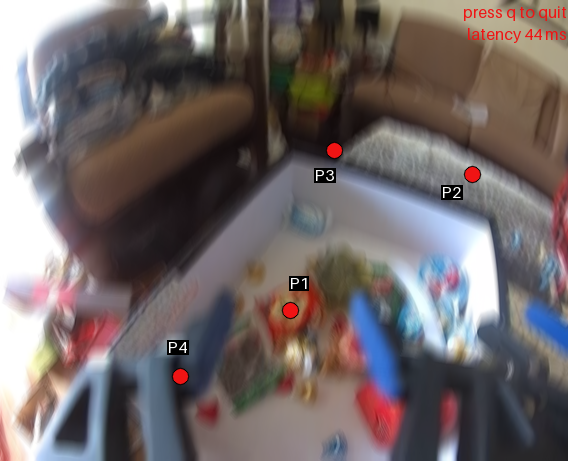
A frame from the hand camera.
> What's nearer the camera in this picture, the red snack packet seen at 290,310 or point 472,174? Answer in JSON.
{"estimate": "red snack packet seen at 290,310"}
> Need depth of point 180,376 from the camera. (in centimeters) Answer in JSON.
{"estimate_cm": 6.2}
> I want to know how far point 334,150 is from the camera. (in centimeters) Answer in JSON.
{"estimate_cm": 138.0}
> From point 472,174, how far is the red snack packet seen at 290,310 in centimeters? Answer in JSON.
{"estimate_cm": 60.7}
